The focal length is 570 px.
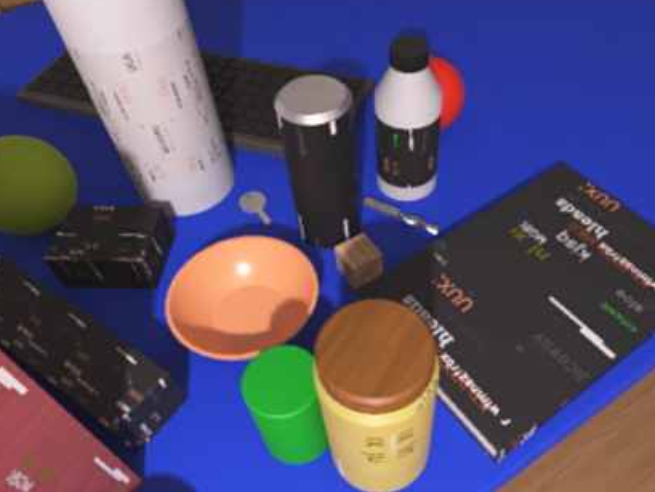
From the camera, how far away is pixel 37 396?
26.6 cm

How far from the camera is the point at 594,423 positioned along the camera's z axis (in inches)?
43.46

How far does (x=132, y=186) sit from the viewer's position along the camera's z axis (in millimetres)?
553

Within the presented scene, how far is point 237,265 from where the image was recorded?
1.502 feet

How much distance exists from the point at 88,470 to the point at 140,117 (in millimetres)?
253

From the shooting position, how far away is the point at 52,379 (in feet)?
1.231

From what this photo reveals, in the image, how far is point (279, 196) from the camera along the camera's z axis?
1.732 feet

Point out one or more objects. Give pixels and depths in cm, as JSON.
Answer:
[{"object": "bottle", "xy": [407, 120], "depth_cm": 44.6}, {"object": "book", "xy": [540, 302], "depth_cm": 40.6}, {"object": "bowl", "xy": [241, 297], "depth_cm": 45.1}]

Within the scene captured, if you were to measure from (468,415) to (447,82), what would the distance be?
30.7 cm

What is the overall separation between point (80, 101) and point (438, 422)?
1.615ft

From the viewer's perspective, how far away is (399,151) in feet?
1.541

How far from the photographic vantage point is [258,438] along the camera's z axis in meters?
0.377

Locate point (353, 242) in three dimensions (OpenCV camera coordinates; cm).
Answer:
(2.1, -0.2, 44.7)

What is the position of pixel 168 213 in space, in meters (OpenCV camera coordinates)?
(-0.140, -0.027, 0.523)

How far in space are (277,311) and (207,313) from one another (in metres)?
0.053
